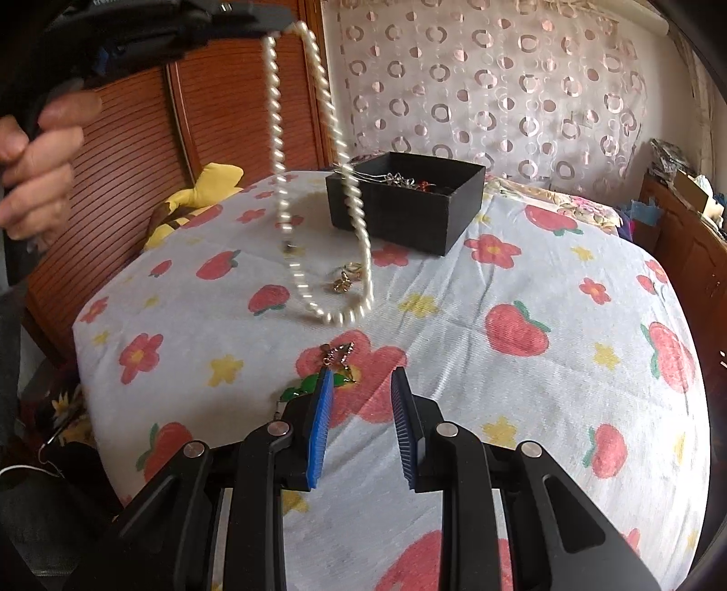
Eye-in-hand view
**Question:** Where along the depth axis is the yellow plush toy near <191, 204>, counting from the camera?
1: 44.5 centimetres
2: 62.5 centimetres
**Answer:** 2

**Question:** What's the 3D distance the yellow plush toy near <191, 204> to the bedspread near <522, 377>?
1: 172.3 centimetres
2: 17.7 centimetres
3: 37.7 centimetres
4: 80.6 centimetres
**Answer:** 4

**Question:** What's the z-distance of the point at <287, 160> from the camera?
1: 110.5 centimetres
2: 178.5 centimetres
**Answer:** 1

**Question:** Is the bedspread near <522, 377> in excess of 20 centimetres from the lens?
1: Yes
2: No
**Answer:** 2

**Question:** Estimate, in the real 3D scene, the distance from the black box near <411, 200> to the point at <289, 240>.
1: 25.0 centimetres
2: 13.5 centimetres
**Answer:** 2

